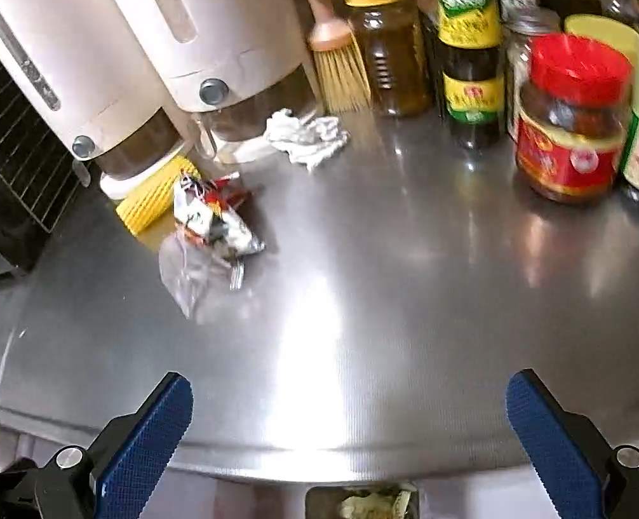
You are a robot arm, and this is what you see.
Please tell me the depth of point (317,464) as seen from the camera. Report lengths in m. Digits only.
0.205
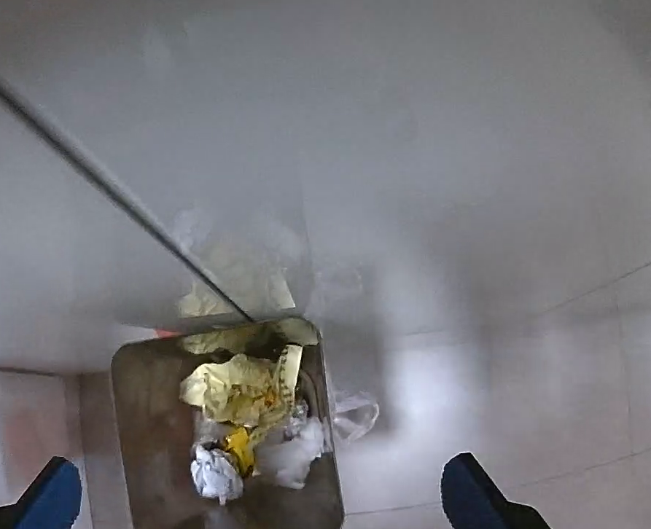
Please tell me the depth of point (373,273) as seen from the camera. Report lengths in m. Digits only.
0.291
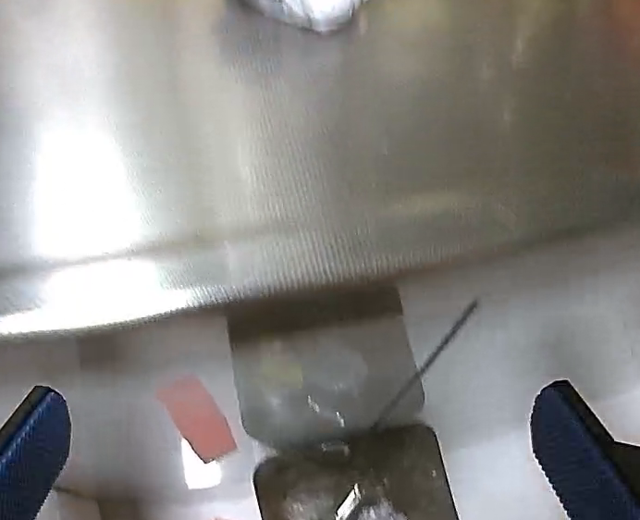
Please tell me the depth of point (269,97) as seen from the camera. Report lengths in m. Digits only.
0.183
